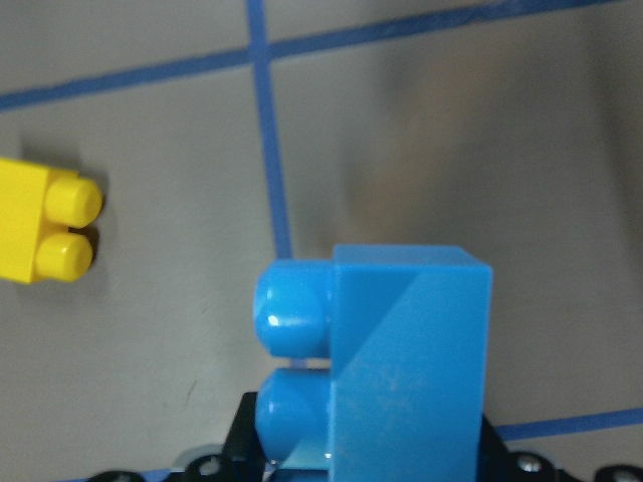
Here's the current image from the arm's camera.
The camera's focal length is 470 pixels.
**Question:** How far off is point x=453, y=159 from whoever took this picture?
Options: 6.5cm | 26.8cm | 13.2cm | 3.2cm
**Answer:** 26.8cm

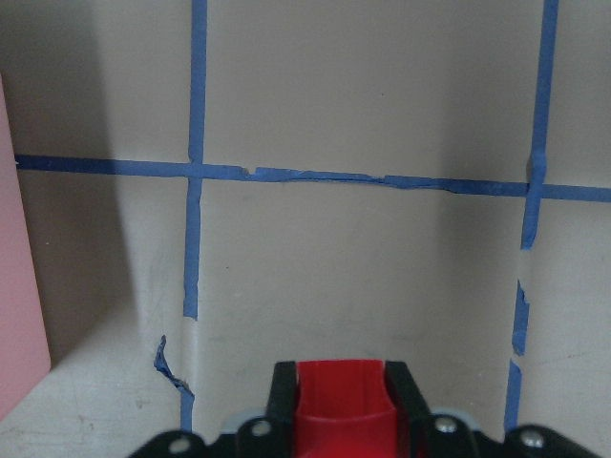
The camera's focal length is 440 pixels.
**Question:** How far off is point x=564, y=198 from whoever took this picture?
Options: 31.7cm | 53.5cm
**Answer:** 31.7cm

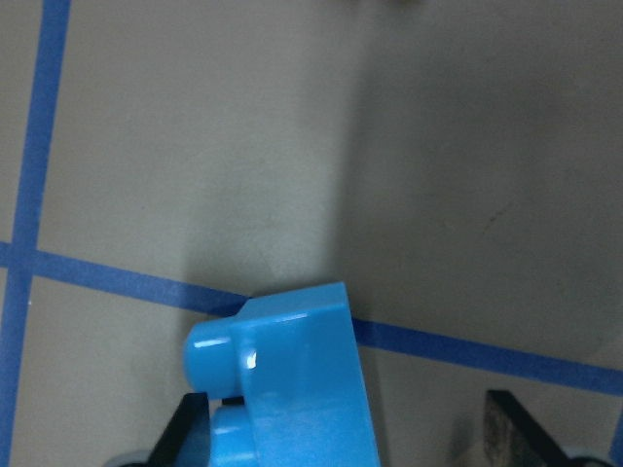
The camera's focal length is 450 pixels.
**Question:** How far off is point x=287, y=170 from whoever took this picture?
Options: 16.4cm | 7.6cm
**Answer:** 16.4cm

